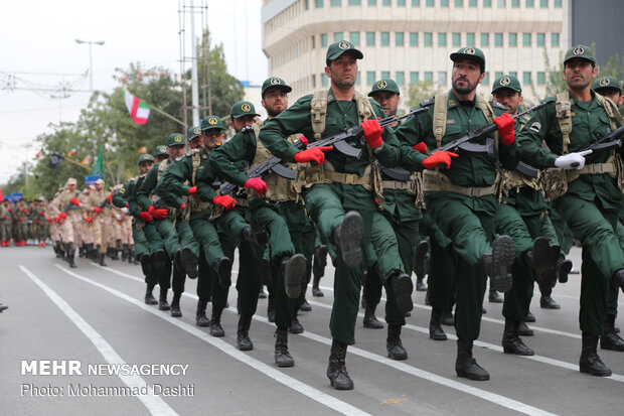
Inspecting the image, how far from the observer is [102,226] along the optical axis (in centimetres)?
2500

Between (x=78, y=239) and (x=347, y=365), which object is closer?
(x=347, y=365)

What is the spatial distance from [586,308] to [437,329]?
7.06ft

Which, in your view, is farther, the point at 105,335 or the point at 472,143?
the point at 105,335

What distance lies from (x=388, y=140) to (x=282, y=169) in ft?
4.91

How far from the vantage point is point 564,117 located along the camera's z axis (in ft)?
23.4

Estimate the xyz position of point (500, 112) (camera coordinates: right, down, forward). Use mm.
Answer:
(1604, -813, 7449)

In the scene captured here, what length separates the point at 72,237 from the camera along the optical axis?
23219 millimetres

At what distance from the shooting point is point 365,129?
6.58m

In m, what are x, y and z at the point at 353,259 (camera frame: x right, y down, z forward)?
(0.29, 0.35, 6.00)

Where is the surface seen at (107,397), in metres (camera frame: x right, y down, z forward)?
(-1.47, 1.36, 6.29)

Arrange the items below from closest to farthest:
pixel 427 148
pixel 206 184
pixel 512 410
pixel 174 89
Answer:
pixel 512 410 < pixel 427 148 < pixel 206 184 < pixel 174 89

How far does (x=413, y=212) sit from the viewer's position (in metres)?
9.20

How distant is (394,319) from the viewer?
7602 millimetres

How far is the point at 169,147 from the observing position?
12.0m

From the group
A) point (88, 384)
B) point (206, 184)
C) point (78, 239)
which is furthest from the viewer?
point (78, 239)

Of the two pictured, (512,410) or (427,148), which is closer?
(512,410)

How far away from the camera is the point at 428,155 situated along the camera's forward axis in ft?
23.4

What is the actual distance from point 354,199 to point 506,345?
2.10 metres

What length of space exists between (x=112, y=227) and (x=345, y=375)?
1976cm

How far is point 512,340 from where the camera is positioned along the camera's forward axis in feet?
25.2

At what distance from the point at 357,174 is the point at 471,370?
1.72m

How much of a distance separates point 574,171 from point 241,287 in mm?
3275
